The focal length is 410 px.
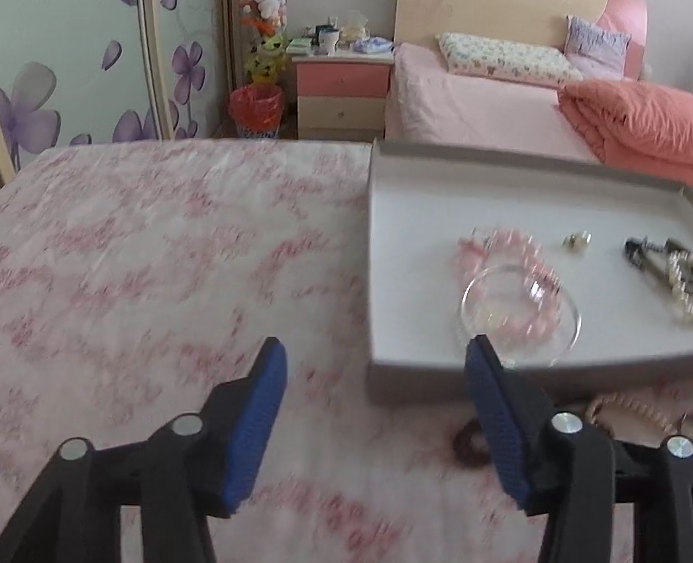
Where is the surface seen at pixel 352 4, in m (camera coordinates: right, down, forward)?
(0.004, -1.410, 1.736)

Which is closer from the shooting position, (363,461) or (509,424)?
(509,424)

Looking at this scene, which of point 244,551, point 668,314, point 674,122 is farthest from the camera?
point 674,122

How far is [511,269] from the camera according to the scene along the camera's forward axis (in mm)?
241

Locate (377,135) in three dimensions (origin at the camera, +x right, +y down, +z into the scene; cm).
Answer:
(14.4, -70.8, 188.7)

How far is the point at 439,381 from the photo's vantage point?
16.6 cm

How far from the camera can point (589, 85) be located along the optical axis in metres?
1.099

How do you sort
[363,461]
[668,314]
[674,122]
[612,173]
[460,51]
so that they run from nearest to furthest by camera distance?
1. [363,461]
2. [668,314]
3. [612,173]
4. [674,122]
5. [460,51]

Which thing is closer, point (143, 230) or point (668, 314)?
point (668, 314)

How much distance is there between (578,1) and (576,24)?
170 mm

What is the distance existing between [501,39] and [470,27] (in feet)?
0.596

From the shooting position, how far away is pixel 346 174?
1.101ft

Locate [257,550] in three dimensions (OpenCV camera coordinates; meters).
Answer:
(-0.037, 0.109, 0.135)

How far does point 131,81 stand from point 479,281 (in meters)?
1.352

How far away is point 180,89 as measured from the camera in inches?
56.75

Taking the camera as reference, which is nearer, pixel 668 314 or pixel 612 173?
pixel 668 314

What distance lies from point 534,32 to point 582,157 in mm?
1147

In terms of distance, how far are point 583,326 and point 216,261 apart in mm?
233

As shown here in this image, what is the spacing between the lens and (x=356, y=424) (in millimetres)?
179

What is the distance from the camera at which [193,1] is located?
1.348 metres

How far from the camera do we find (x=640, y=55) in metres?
1.610

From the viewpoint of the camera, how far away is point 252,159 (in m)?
0.351

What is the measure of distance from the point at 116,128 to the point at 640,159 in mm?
1630
